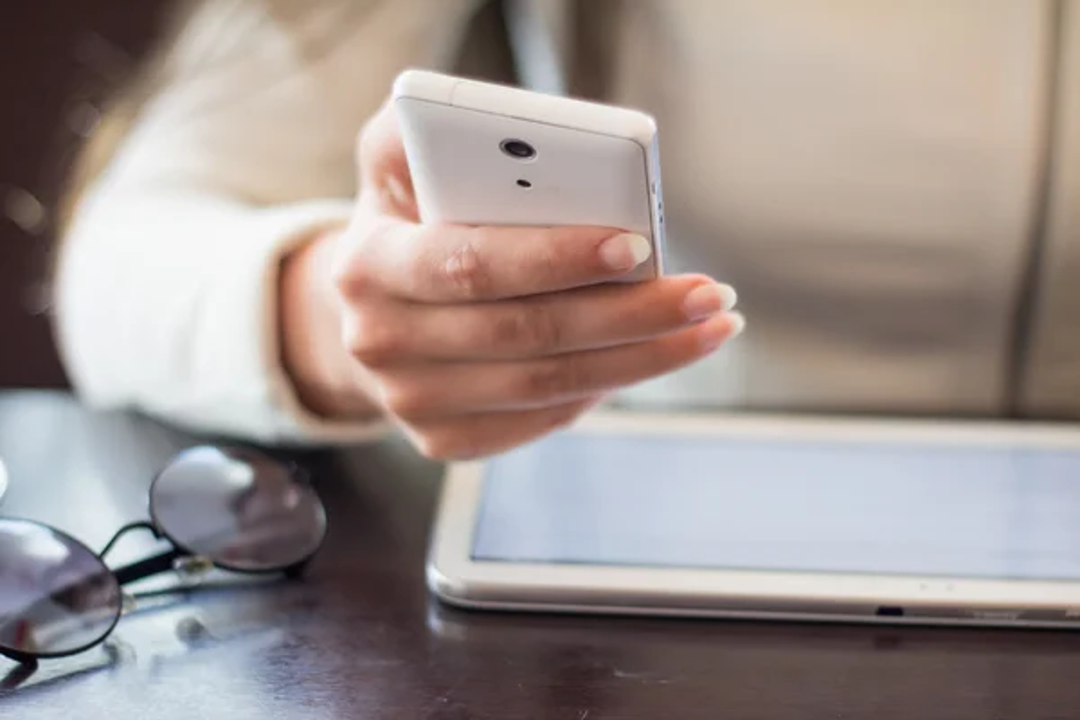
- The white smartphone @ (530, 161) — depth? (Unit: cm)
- 45.0 cm
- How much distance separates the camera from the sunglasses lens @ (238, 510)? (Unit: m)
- 0.523 m
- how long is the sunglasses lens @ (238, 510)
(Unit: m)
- 0.050 m
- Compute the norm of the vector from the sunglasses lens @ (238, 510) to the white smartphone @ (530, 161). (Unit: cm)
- 14.2 cm
